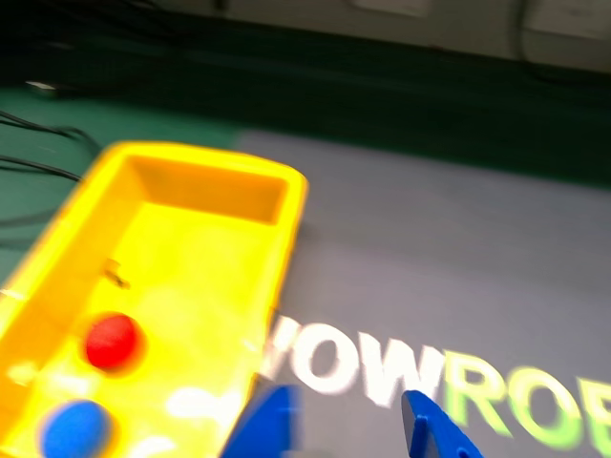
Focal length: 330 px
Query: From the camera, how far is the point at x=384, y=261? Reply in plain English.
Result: It's roughly 26.8 cm from the lens.
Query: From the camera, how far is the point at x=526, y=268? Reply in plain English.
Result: It's roughly 26.6 cm from the lens.
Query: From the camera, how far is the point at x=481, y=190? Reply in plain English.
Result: It's roughly 31.6 cm from the lens.
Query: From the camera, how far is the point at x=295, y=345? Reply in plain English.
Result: It's roughly 22.8 cm from the lens.
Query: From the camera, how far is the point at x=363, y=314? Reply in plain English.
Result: It's roughly 24.2 cm from the lens.
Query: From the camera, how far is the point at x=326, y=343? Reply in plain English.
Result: It's roughly 22.9 cm from the lens.
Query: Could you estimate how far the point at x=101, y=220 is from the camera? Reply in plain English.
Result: Close to 23.6 cm.
